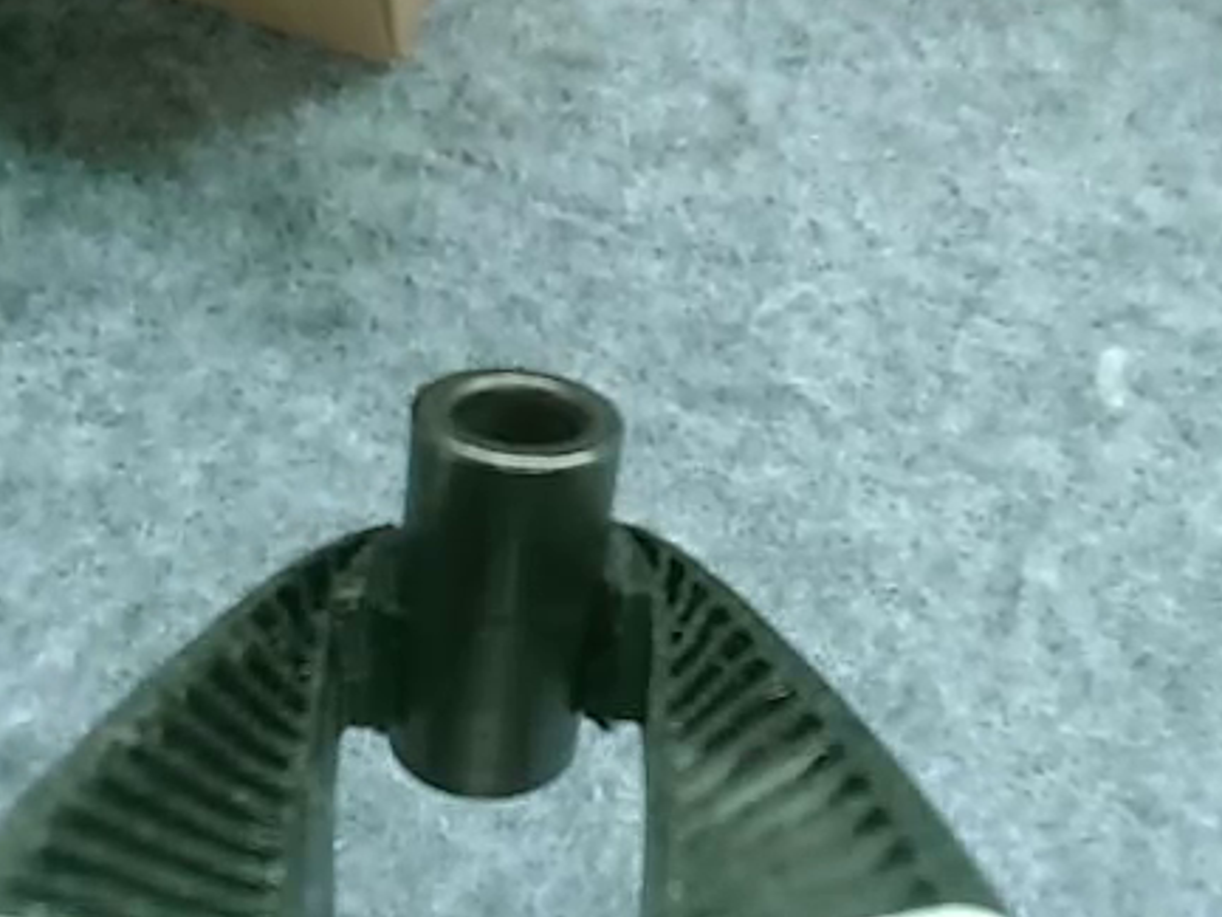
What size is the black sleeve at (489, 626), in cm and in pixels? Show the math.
Physical size ≈ 3.9 cm
Edges: (464, 793), (528, 372)
Size in pixels = √((528 − 464)² + (793 − 372)²) = 426 px
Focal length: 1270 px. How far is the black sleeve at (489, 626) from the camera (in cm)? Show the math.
Distance from the camera = focal length × physical size ÷ size in pixels = 1270 × 3.9 ÷ 426 = 11.6 cm
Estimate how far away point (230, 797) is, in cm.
8.8
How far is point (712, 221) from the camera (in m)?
0.185
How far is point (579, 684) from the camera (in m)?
0.116
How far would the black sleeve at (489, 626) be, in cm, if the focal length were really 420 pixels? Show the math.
Distance from the camera = focal length × physical size ÷ size in pixels = 420 × 3.9 ÷ 426 = 3.8 cm
